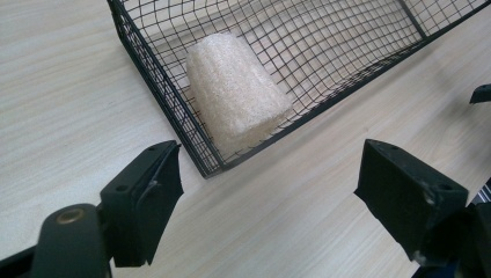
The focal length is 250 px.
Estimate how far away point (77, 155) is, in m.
0.194
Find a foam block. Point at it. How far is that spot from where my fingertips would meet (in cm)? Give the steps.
Where the fingertips would meet: at (267, 155), depth ~ 11.4 cm
Foam block: at (234, 99), depth ~ 17.5 cm
Ahead = object depth - fingertip depth = 17.5 - 11.4 = 6.1 cm
Right of the fingertips ~ -1.7 cm
Down from the fingertips ~ -3.5 cm
Distance = sqrt(ahead**2 + right**2 + down**2) = sqrt(6.1**2 + (-1.7)**2 + (-3.5)**2) = 7.2 cm
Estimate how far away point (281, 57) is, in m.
0.274
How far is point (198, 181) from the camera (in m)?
0.218
